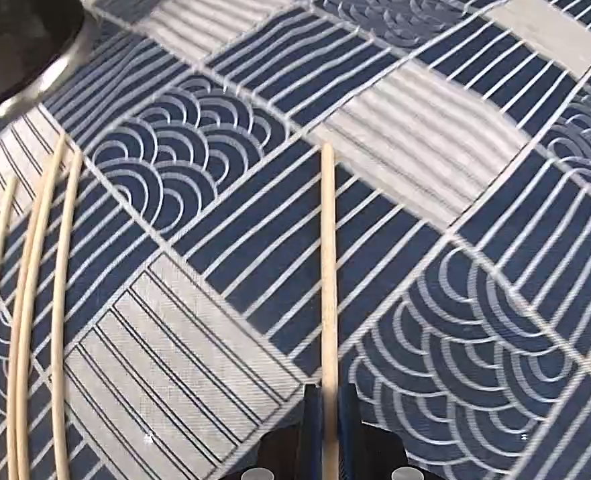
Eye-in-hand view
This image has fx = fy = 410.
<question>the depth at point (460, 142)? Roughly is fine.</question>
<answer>17cm</answer>
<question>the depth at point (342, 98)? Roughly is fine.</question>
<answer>18cm</answer>
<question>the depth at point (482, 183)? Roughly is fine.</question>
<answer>16cm</answer>
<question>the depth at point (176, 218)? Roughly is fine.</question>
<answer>16cm</answer>
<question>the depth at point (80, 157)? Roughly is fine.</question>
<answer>17cm</answer>
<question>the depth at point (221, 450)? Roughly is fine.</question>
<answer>12cm</answer>
